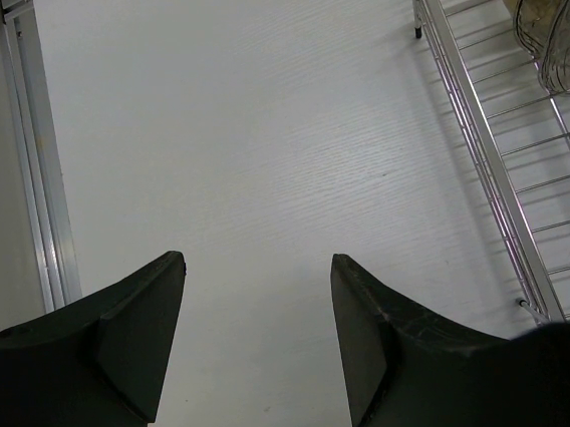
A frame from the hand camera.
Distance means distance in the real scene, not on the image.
How far are the point at (395, 22) and the point at (24, 233) from each other?
=> about 0.45 m
Who's farther from the camera here, the point at (24, 233) or the point at (199, 118)?
=> the point at (24, 233)
What depth does the camera see the point at (387, 78) at?
=> about 0.35 m
Kindly provide the distance between the point at (254, 48) and the point at (199, 118).
=> about 0.08 m
Between the point at (22, 409) and the point at (387, 78), what's the distance?
=> about 0.35 m
